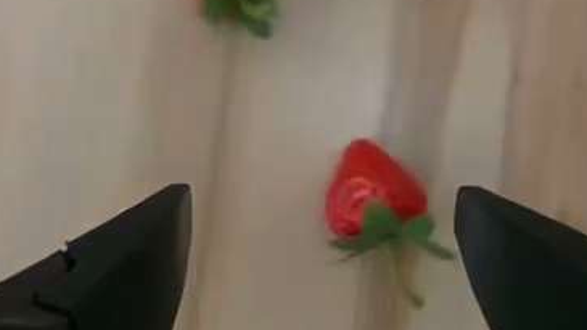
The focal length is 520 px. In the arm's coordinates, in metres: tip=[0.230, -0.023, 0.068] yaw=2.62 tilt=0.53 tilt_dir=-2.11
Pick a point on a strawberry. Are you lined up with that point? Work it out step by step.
Strawberry: at (372, 195)
Going straight down, the gripper lands at: (305, 208)
Gap right in the picture ≈ 0.019 m
Gap up in the picture ≈ 0.004 m
Picture right, in the arm's axes = (cos(yaw), sin(yaw)) = (cos(2.62), sin(2.62)) = (-0.867, 0.498)
Picture up, in the arm's axes = (-sin(yaw), cos(yaw)) = (-0.498, -0.867)
Move = gap right × picture right + gap up × picture up = 0.019 × (-0.867, 0.498) + 0.004 × (-0.498, -0.867) = (-0.018, 0.006) m
New position = tip + move = (0.230, -0.023) + (-0.018, 0.006) = (0.212, -0.017) m
Distance to move = √((-0.018)² + 0.006²) = 0.019 m
Lined up (within 0.02 m)? 0.019 < 0.02, so yes
